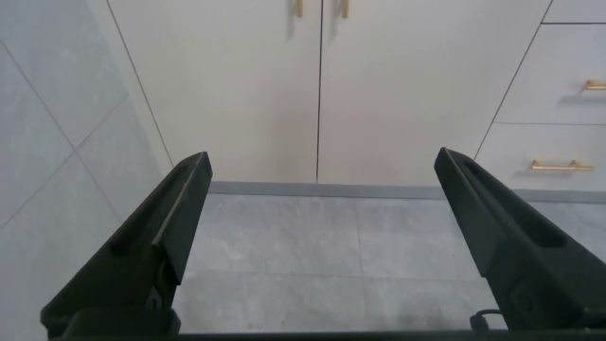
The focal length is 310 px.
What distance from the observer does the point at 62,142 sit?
545 mm

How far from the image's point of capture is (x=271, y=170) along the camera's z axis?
0.89 m

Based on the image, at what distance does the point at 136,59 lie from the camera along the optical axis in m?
0.67

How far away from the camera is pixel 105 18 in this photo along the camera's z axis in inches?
23.98

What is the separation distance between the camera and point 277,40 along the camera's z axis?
0.63 m

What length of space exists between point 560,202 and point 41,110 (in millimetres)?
1382

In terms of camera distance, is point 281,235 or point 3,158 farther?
point 281,235

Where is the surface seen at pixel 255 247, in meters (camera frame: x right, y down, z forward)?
(-0.137, 0.211, 0.903)

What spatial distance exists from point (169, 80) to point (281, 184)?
45.6 centimetres

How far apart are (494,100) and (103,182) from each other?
885 millimetres

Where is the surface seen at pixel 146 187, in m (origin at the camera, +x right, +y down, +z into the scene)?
(-0.414, 0.030, 0.817)

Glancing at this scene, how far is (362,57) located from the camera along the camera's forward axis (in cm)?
64.4

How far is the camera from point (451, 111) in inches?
28.50

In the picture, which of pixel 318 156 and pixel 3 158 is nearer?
pixel 3 158

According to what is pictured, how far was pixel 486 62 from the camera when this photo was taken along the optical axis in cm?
63.8

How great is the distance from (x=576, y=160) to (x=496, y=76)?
1.333ft

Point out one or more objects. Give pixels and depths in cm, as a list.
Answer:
- double cabinet doors [318,85]: 69.5 cm

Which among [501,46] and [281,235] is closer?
[501,46]
